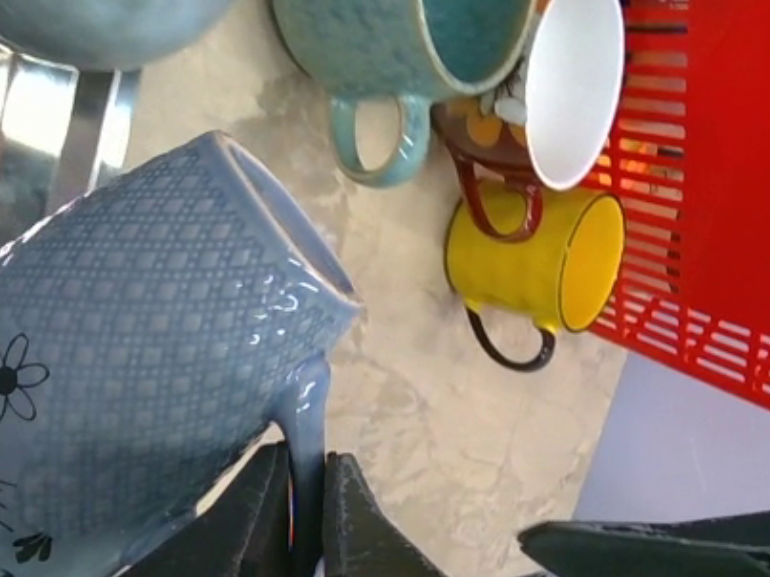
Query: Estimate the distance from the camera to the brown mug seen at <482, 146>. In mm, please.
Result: The depth is 392 mm.
